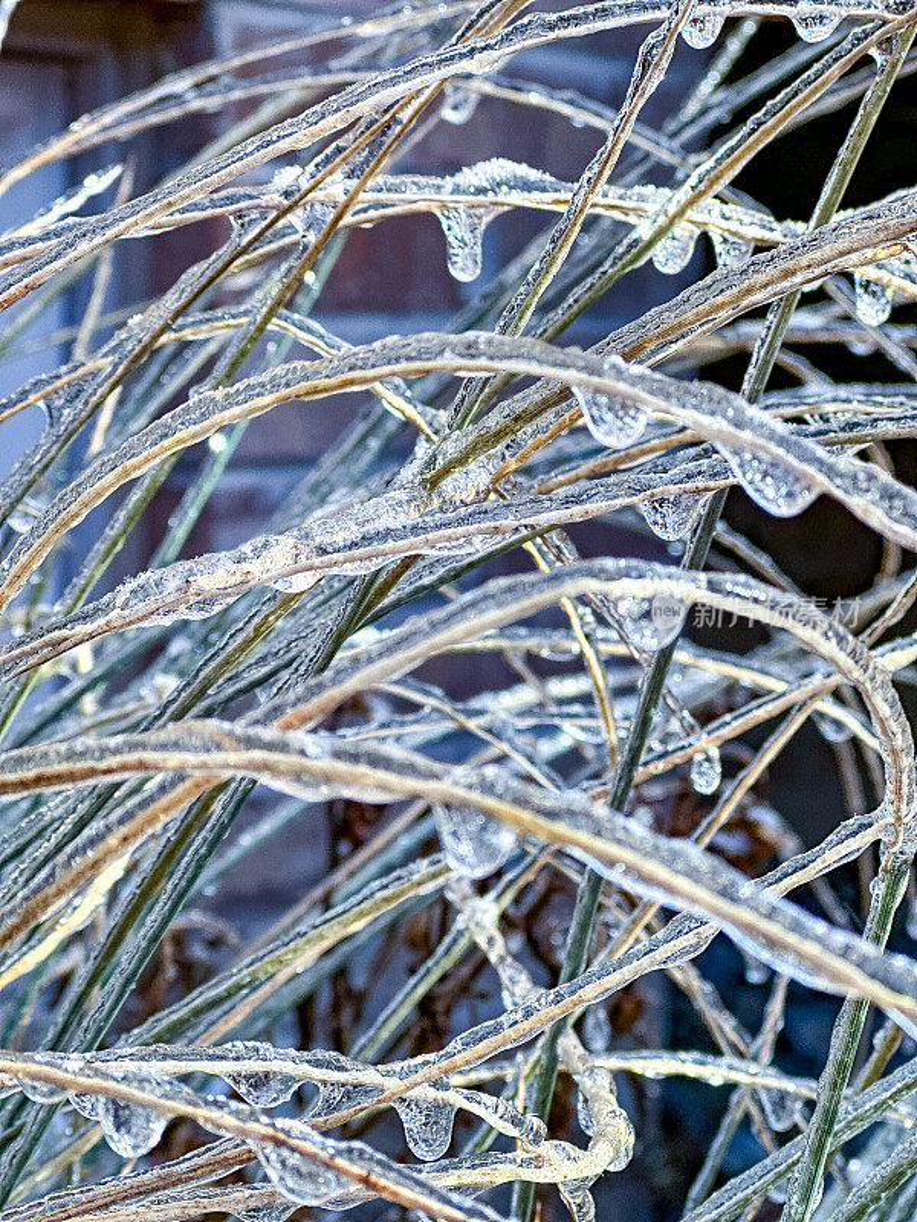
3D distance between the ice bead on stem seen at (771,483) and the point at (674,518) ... 5.5 cm
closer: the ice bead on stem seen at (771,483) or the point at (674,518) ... the ice bead on stem seen at (771,483)
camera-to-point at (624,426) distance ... 19.3 cm
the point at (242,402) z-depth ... 19.1 cm
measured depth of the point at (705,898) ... 14.5 cm
